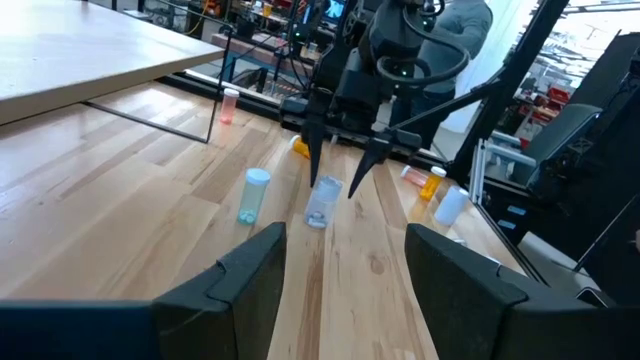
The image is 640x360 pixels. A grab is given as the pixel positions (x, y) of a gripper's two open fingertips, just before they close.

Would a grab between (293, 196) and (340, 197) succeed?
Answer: Yes

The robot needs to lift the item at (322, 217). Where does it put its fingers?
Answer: [[302, 192], [343, 211]]

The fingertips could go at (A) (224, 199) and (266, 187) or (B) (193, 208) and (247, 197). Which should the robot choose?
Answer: A

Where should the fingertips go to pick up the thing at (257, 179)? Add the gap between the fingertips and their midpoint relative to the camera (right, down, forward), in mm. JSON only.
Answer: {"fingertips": [[232, 192], [273, 202]], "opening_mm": 47, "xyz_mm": [-79, 17, 368]}

